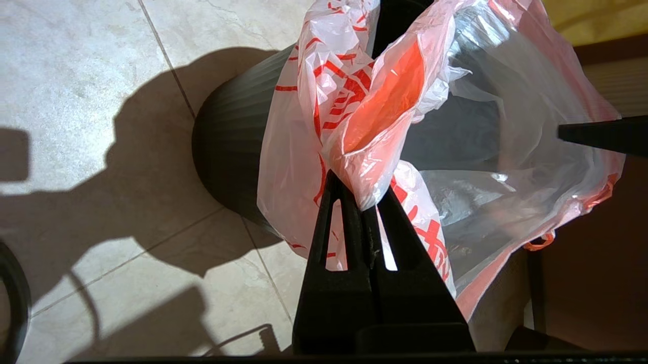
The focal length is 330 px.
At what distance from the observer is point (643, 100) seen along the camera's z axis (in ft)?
1.850

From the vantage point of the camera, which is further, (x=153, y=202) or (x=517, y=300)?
(x=517, y=300)

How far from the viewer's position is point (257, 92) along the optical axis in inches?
11.53

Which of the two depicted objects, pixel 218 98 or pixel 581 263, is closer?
pixel 218 98

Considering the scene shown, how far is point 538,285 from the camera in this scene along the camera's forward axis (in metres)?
1.099

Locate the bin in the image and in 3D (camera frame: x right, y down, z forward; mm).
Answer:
[228,152], at (-97, -34, 340)

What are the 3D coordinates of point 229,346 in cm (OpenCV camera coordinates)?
(-13.3, 23.3, 47.3)

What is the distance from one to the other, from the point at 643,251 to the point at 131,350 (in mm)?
1159

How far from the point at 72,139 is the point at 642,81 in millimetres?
850

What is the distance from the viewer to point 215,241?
0.449 meters

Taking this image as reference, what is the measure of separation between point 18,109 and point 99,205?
0.116 metres

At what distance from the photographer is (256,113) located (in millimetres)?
289

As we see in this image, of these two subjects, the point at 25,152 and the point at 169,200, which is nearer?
the point at 25,152

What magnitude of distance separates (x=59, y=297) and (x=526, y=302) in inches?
50.90

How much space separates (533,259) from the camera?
108.4 cm

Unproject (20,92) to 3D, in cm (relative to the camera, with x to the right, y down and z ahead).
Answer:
(-29.3, -9.0, 32.0)

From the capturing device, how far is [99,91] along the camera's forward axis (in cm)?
35.7

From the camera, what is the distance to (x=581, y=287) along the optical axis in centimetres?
99.2
